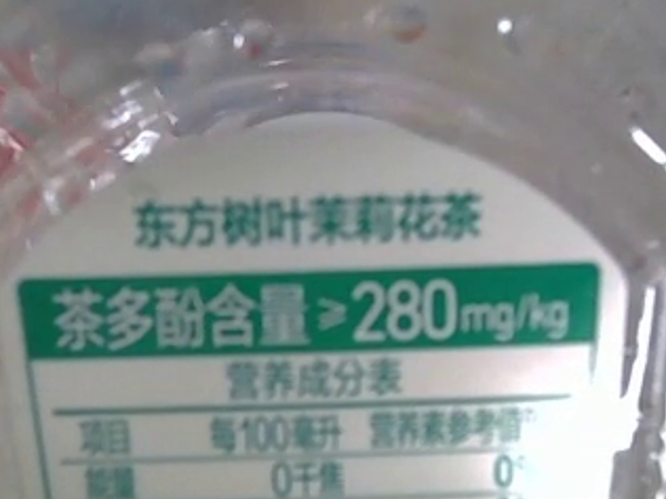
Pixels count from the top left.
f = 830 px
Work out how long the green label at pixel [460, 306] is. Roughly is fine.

I make the green label at pixel [460, 306] about 34 mm.

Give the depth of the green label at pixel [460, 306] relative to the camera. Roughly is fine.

That's 48 mm.

